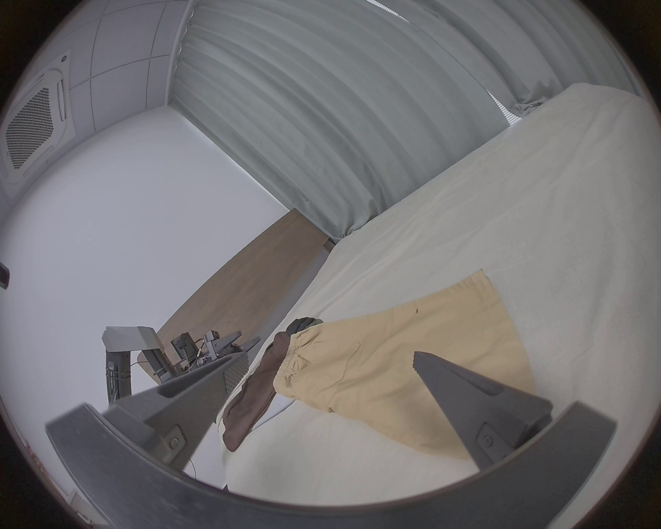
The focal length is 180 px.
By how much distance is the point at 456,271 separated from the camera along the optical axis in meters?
0.301

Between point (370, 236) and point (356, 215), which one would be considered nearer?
point (370, 236)

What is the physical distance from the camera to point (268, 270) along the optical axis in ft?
3.711

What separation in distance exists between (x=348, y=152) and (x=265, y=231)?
0.787 m

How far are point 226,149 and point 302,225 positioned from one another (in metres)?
0.998

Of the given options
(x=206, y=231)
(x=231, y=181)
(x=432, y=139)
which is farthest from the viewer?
(x=231, y=181)

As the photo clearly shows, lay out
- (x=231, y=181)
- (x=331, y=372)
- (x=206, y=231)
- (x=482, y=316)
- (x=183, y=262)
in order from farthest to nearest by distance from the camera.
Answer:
(x=231, y=181), (x=206, y=231), (x=183, y=262), (x=331, y=372), (x=482, y=316)

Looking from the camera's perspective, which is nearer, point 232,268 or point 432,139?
point 432,139

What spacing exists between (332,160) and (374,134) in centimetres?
31.7

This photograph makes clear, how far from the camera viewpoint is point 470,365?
0.539ft

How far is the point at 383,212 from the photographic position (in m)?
1.137

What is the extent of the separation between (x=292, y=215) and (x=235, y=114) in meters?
0.979

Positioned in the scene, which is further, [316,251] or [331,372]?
[316,251]

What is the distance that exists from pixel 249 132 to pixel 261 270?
108.2 centimetres

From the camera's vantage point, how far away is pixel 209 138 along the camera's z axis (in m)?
1.270

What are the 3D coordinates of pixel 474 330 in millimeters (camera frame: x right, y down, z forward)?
(198, 90, 194)

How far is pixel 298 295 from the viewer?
3.838 feet

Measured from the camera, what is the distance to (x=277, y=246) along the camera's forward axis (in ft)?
4.047

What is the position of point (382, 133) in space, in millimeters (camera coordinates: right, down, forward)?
(293, -733, 839)

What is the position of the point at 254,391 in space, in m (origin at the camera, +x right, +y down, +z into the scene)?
(-0.242, 0.404, 0.471)

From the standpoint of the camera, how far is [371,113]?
779 millimetres

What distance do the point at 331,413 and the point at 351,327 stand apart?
188 mm

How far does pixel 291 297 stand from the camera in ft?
3.738
